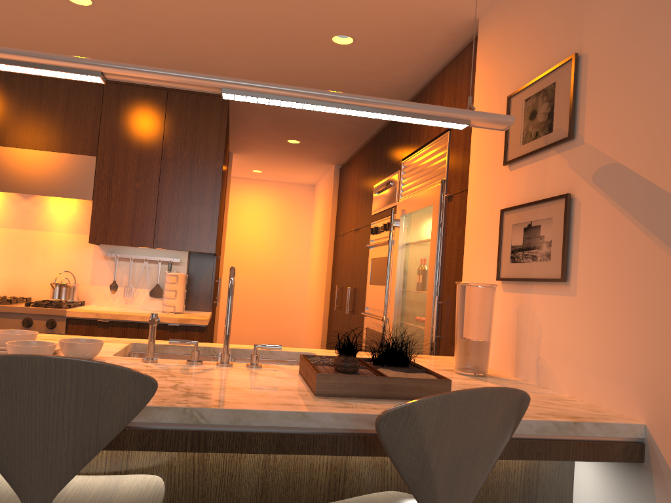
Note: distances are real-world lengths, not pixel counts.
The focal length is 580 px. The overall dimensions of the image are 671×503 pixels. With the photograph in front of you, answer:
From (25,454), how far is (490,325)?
1.60m

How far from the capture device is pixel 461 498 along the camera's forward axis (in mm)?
1147

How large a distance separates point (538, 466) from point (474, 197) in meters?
1.34

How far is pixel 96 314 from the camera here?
3764 mm

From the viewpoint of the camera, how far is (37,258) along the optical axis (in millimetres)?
4342

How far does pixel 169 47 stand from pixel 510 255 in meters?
2.48

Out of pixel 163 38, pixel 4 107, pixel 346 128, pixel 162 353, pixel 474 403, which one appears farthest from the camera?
pixel 346 128

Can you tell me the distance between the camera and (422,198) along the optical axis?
357 cm

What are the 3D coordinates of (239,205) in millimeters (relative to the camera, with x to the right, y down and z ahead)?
(-1342, -637, 8123)

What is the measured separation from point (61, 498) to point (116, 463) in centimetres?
21

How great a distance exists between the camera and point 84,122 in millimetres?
4148

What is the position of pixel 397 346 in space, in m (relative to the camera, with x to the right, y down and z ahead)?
(0.20, 0.31, 1.87)

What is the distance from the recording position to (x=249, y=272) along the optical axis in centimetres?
811

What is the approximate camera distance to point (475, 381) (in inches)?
80.8

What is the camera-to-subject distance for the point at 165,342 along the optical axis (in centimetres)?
250

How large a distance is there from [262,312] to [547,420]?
6.82 metres

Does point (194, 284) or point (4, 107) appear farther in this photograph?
point (194, 284)

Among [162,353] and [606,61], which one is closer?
[606,61]

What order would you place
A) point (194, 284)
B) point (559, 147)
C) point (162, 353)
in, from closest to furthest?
1. point (559, 147)
2. point (162, 353)
3. point (194, 284)

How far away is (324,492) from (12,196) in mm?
3725

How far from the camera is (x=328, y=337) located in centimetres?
653

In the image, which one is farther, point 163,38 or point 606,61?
point 163,38

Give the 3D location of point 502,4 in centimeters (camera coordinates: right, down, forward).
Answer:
(76, -112, 264)
